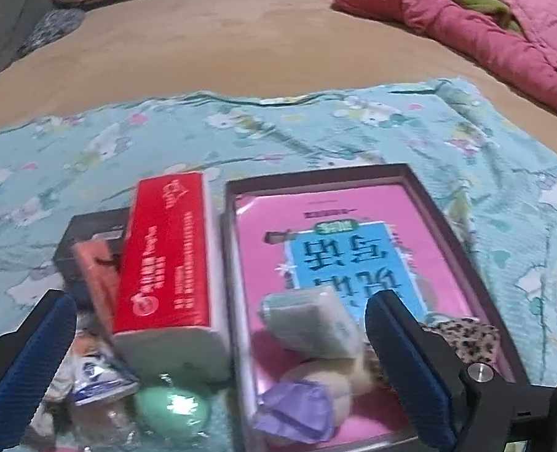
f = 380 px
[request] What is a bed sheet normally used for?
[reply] Covering a mattress
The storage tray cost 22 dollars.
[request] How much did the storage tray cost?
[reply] 22 dollars
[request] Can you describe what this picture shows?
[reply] A red and white box, an open tray with a pink bottom holding several small items, and a few other small objects sit on a light blue patterned cloth, with dark gripper fingers at the lower edges.
[request] Need depth of the red tissue box @ (170, 259) from the camera. Answer in metres. No need to be exact. Digits only.
[reply] 0.28
[request] What distance is there between the red tissue box @ (170, 259) and point (147, 27)? Answer in metres. No need to be exact. Digits only.
[reply] 1.11
